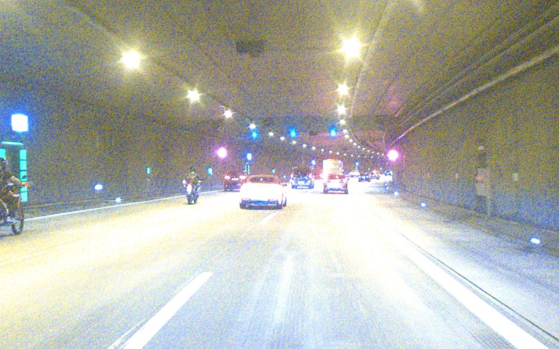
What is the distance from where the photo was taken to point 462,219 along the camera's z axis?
25048mm

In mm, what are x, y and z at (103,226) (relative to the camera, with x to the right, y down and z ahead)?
(-4843, 1374, 21910)

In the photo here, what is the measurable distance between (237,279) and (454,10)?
9.97m

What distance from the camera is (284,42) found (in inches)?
886

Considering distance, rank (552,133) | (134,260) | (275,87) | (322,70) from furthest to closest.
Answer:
(275,87), (322,70), (552,133), (134,260)

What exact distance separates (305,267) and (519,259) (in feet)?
14.2

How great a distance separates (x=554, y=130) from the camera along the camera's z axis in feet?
59.6

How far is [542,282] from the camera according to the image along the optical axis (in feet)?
36.6

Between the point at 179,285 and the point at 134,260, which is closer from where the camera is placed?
the point at 179,285

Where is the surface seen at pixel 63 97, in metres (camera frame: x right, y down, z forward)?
(-8.83, -3.01, 32.54)

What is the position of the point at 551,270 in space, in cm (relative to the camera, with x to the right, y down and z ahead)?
(446, 151, 1260)

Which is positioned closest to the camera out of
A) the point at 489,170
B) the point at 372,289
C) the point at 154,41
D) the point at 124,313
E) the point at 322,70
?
the point at 124,313

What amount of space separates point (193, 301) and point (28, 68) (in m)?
19.1

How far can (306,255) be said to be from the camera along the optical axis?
14.8 metres

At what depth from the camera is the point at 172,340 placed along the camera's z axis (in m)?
7.28

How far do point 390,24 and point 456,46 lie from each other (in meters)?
4.55

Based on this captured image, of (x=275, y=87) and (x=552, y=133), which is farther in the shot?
(x=275, y=87)

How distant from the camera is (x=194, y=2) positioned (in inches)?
666

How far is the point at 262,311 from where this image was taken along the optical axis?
882 cm

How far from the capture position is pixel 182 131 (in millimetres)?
56075

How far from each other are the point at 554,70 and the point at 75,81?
18.7m

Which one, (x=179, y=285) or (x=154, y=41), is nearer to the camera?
(x=179, y=285)

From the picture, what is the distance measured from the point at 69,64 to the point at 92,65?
76 centimetres
